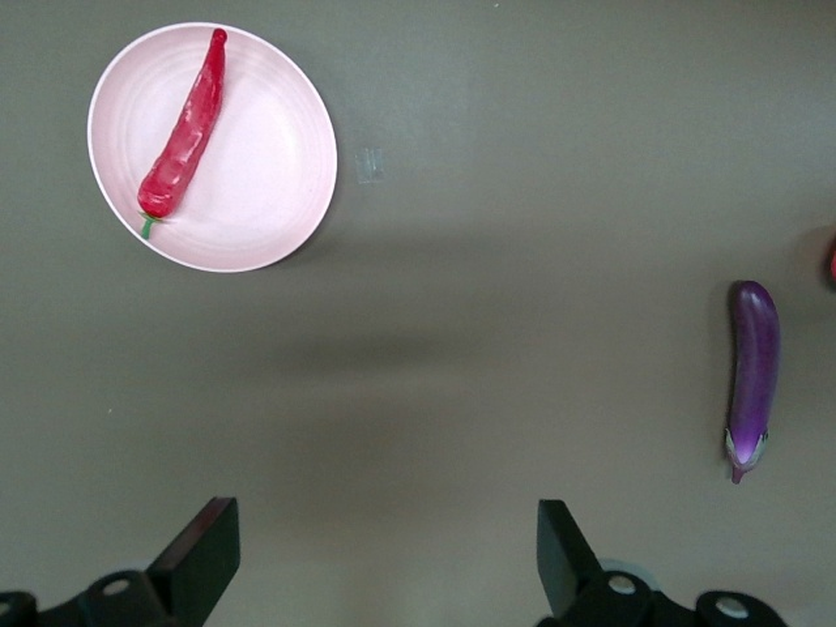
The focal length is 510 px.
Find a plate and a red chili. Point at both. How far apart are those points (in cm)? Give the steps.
Plate: at (259, 192), depth ≈ 44.8 cm
Red chili: at (163, 186), depth ≈ 41.9 cm
Offset in the image plane ≈ 7.1 cm
Depth offset = 44.8 - 41.9 = 2.9 cm
Distance = √(offset in the image plane² + depth offset²) = √(7.1² + 2.9²) = 7.7 cm
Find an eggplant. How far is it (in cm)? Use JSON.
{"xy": [753, 307], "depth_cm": 52.2}
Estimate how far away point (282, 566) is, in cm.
56.7
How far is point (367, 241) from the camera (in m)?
0.478
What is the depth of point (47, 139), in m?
0.423
